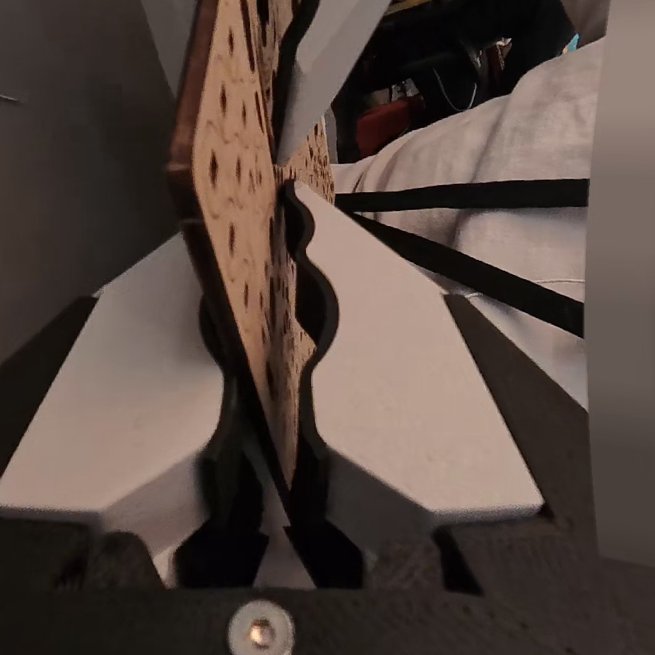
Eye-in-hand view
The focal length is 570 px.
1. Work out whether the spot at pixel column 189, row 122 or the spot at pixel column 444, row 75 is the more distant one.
The spot at pixel column 444, row 75
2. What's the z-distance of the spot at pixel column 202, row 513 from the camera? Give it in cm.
7.8cm
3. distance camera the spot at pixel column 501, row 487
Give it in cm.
7.2cm
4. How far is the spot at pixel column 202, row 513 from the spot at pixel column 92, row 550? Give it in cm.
1.7cm
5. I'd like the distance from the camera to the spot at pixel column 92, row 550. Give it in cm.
6.4cm
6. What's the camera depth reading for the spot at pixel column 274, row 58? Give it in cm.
11.3cm
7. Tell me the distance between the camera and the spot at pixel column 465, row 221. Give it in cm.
30.5cm
